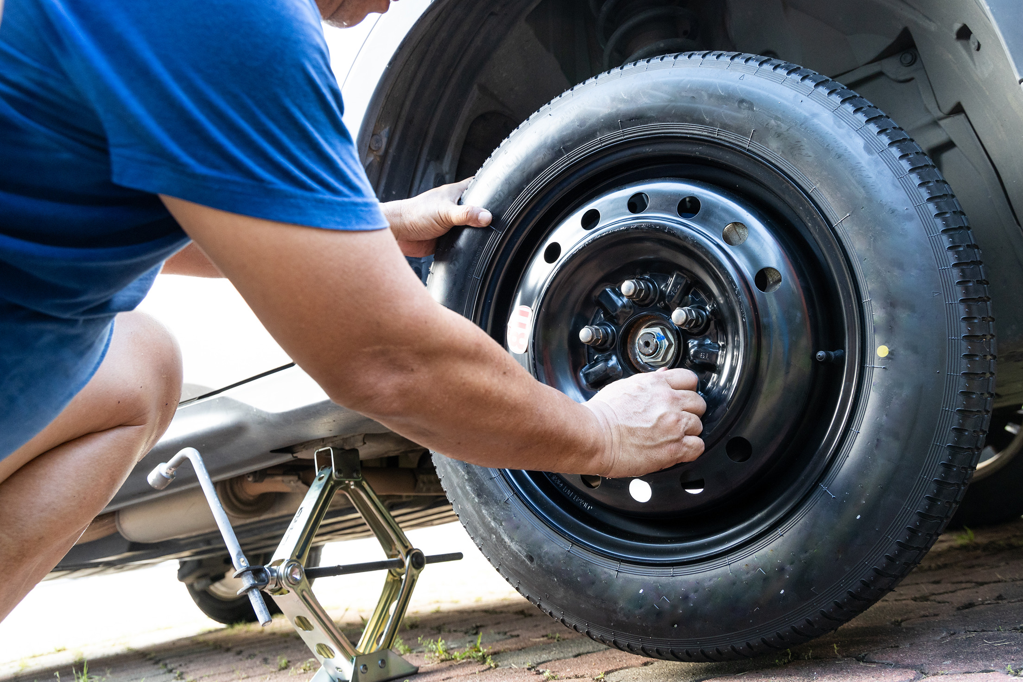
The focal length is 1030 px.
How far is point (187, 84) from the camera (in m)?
0.668
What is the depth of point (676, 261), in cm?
110.4
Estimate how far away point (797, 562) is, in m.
0.973
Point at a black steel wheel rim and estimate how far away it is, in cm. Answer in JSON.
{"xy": [744, 331], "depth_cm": 104.4}
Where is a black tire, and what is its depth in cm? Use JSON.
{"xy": [883, 400], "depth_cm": 95.9}
